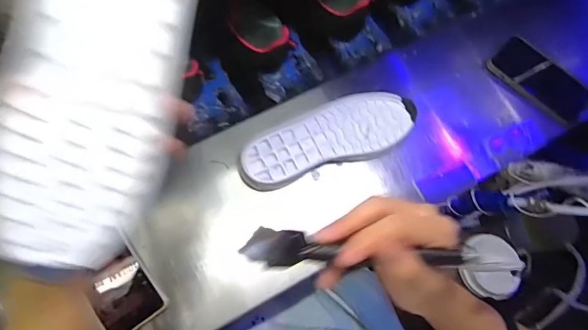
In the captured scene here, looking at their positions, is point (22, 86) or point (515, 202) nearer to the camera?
point (22, 86)

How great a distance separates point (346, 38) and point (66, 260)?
573mm

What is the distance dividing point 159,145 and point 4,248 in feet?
0.368

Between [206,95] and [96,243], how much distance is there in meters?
0.410

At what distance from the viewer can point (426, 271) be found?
0.263 meters

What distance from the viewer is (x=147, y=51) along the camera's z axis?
24.1cm

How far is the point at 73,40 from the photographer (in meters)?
0.226

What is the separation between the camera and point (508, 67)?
2.191 feet

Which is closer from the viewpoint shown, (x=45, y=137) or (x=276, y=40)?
(x=45, y=137)

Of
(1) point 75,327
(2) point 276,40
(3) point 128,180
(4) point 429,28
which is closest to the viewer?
(3) point 128,180

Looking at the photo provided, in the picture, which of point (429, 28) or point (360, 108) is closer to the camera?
point (360, 108)

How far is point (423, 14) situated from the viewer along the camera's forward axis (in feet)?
2.396

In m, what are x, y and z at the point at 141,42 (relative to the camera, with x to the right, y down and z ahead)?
(-0.095, -0.075, 0.240)

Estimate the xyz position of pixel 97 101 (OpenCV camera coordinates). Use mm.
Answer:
(-124, -40, 241)

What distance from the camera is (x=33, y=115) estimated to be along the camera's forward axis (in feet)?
0.742

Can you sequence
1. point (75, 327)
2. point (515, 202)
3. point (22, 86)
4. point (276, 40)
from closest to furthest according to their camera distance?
point (22, 86) < point (75, 327) < point (515, 202) < point (276, 40)

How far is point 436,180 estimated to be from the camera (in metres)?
0.592

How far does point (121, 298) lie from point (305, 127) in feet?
1.101

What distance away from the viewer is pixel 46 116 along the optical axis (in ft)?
0.754

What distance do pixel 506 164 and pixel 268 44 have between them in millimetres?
399

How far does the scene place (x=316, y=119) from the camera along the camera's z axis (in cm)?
59.0

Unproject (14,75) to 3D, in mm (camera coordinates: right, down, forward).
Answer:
(-163, -52, 220)

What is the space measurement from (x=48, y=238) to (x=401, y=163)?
1.571 feet
